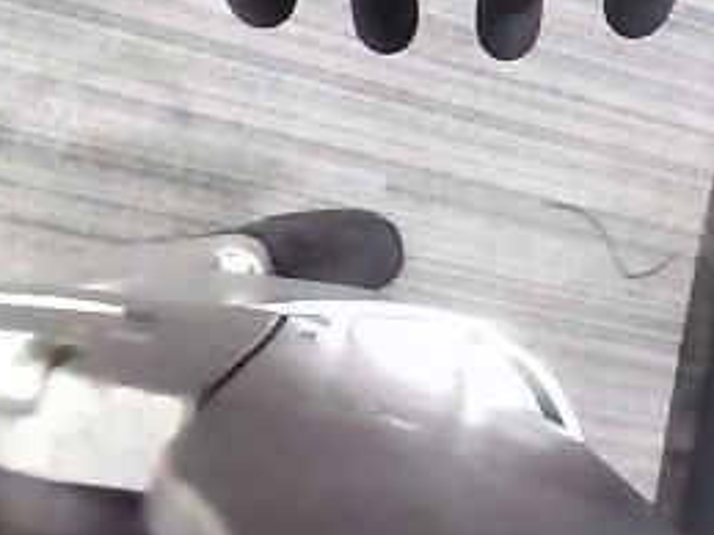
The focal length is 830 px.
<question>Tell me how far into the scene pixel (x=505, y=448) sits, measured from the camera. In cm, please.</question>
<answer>about 11.3 centimeters</answer>
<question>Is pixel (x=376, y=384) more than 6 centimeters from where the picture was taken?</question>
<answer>yes</answer>
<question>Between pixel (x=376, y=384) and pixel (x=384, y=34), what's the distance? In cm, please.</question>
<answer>about 8.9 centimeters</answer>
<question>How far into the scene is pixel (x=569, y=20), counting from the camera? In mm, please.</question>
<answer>about 607 millimeters</answer>
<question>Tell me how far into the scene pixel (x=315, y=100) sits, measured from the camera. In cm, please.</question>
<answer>about 58.8 centimeters</answer>
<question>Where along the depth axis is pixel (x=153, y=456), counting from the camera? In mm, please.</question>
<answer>about 139 millimeters</answer>
